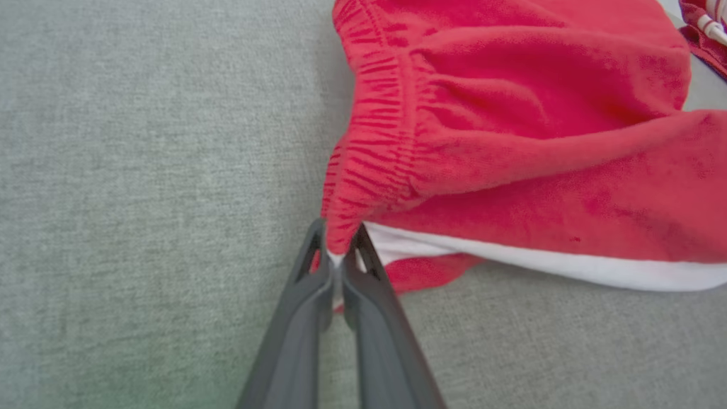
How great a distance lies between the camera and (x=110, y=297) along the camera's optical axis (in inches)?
3.56

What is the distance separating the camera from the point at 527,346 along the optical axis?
0.402 ft

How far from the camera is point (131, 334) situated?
0.291 feet

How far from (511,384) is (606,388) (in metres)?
0.04

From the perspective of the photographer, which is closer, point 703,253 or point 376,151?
point 376,151

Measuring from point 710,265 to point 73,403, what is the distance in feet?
0.77

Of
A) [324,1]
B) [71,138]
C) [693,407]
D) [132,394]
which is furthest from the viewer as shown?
[324,1]

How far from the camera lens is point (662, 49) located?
0.15m

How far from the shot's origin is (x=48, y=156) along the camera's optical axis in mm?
101

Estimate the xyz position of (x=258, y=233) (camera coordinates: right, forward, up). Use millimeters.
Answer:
(-34, 109, -9)

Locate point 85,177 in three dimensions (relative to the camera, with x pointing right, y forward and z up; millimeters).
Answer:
(-89, 101, 8)

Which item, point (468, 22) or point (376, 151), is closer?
point (376, 151)

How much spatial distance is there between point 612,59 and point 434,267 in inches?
4.29

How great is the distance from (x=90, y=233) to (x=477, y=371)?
0.407 ft

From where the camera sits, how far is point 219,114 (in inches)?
4.90

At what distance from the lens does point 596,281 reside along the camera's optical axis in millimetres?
143

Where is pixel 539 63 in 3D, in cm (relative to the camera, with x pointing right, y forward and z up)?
(6.7, 13.4, 5.4)

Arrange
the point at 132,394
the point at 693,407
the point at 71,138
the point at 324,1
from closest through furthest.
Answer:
the point at 132,394 → the point at 71,138 → the point at 693,407 → the point at 324,1

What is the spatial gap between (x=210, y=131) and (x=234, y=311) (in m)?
0.06

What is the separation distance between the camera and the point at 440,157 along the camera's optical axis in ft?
0.35

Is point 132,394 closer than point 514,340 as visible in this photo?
Yes

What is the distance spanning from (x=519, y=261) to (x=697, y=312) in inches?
3.50

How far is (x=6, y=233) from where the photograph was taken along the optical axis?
0.289ft
